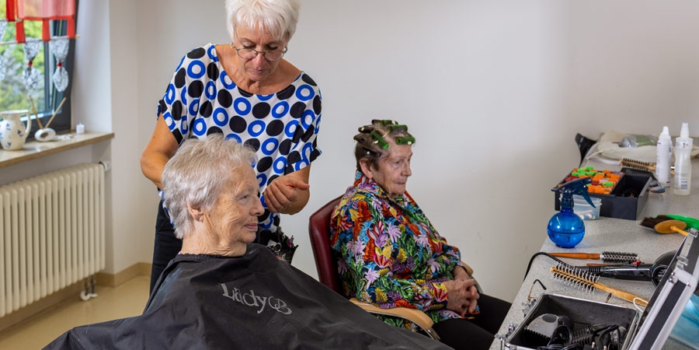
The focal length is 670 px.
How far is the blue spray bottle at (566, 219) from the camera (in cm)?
211.3
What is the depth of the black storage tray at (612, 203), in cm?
238.3
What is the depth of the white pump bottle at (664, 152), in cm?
265.4
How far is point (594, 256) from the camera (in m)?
1.991
